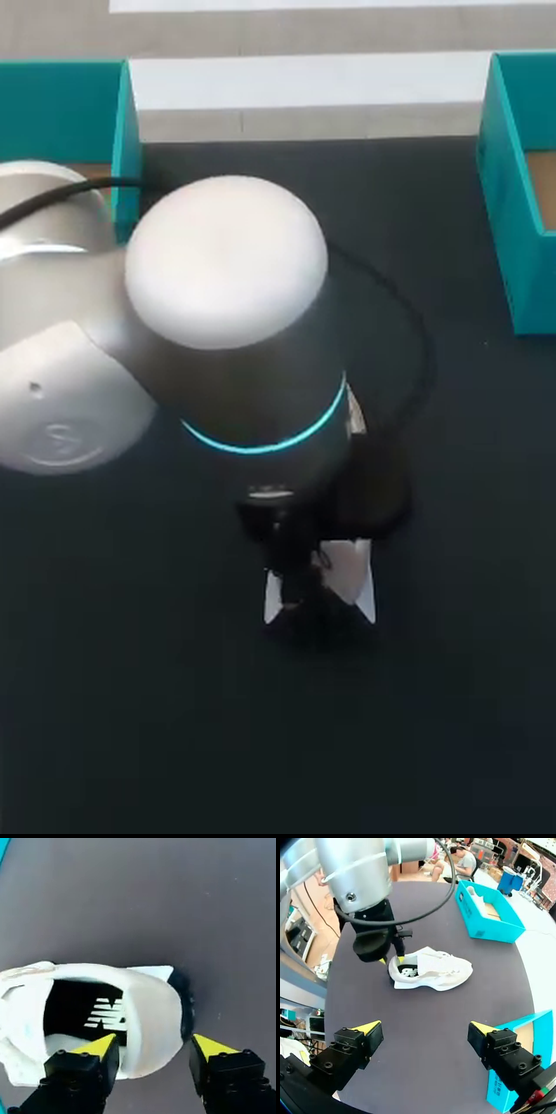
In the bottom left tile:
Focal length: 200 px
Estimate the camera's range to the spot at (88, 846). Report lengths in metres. 0.243 m
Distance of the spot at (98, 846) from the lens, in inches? 9.4 in
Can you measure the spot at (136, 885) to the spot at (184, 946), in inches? 3.8 in
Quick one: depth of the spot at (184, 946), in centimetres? 20.7 cm
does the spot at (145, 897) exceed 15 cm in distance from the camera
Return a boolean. true
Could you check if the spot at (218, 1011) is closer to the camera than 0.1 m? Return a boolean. false
